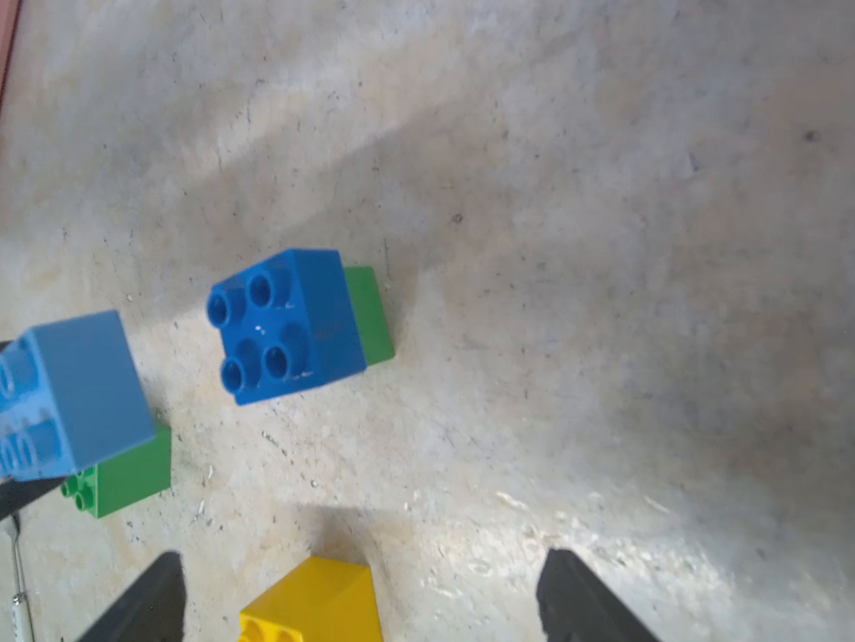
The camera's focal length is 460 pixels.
(1) quick check: the green brick seen at (114, 484) left or right of the tool tip
(A) right
(B) left
Solution: B
(2) The green brick seen at (114, 484) — how far ahead of the fingertips along the approach axis?
(A) 5 centimetres
(B) 10 centimetres
(C) 21 centimetres
(D) 45 centimetres
Solution: B
